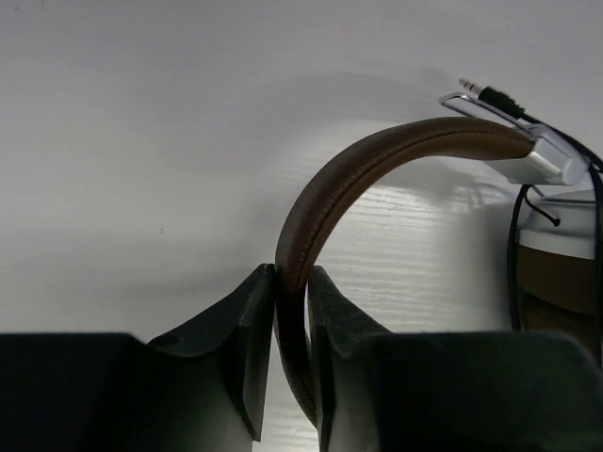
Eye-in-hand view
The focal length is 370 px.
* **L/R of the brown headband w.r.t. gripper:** Right
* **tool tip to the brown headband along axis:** 0.7 inches
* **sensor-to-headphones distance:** 5.3 inches
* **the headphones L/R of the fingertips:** Right
